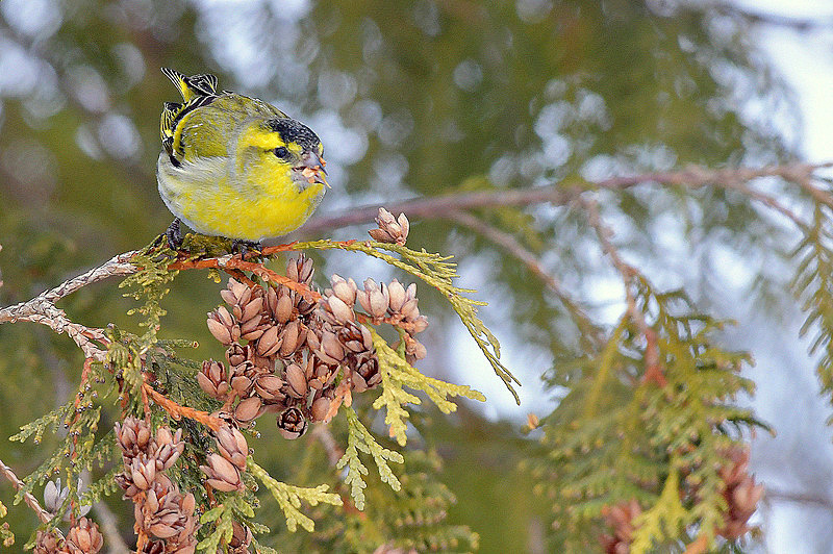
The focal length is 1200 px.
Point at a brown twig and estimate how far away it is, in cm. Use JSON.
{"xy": [630, 299], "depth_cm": 41.5}
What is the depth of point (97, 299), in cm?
48.3
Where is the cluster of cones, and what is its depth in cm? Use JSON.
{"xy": [303, 346], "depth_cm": 32.9}
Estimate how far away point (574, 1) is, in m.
0.614
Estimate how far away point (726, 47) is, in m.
0.614
